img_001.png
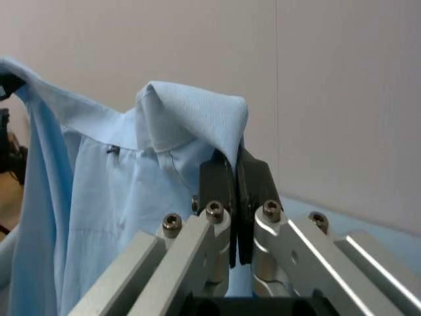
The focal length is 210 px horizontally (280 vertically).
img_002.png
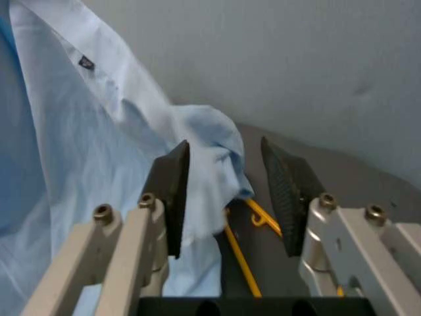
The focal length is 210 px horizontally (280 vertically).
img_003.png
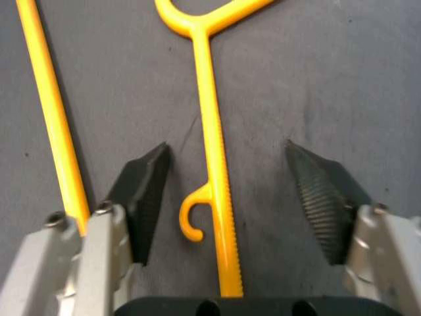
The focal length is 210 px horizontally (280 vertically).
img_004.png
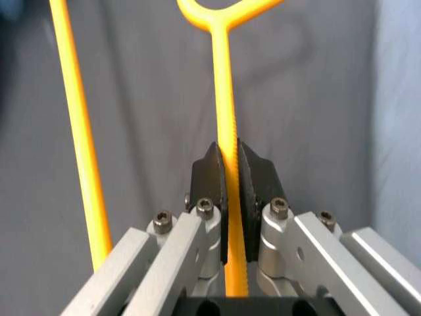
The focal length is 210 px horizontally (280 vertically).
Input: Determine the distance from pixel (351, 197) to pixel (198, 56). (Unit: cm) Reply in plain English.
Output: Straight line: 17.5 cm.
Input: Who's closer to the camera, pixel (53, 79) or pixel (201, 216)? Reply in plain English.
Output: Pixel (201, 216), I think.
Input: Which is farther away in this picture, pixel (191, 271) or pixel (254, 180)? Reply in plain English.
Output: Pixel (254, 180), it's more distant.
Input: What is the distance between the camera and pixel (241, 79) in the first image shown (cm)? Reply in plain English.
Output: 68.3 cm, roughly.
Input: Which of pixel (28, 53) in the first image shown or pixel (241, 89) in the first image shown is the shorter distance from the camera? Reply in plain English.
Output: Pixel (241, 89) in the first image shown.
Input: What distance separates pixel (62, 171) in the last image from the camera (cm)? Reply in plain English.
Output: It's roughly 19.7 cm from the lens.
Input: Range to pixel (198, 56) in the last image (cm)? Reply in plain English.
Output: Its depth is about 22.0 cm.
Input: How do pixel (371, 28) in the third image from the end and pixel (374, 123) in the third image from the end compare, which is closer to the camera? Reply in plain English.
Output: Should be pixel (371, 28) in the third image from the end.
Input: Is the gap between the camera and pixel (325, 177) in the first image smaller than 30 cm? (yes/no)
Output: no
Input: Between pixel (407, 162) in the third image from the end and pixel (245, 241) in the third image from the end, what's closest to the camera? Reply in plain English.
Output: Pixel (245, 241) in the third image from the end is nearer.
